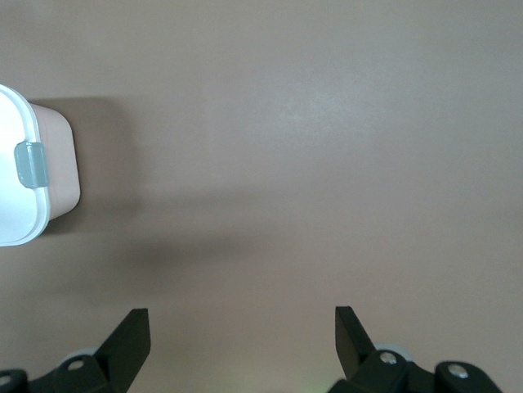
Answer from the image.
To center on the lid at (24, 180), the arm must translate left.
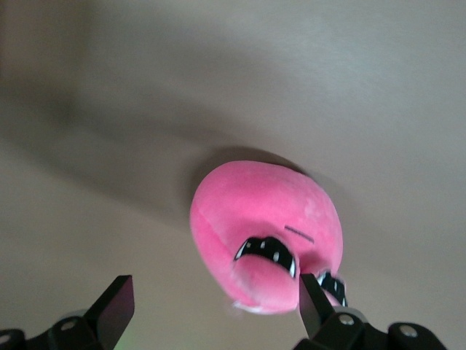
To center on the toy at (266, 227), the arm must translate right.
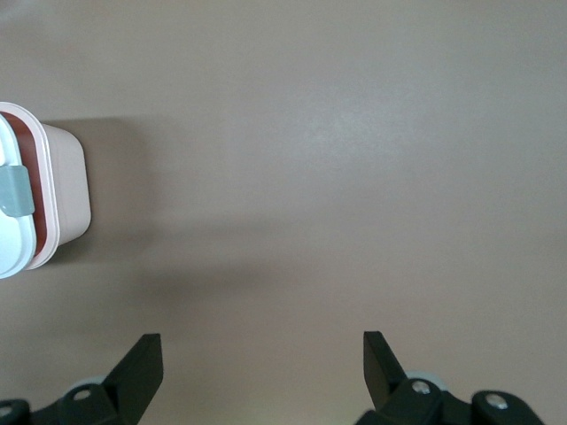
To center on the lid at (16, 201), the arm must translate left.
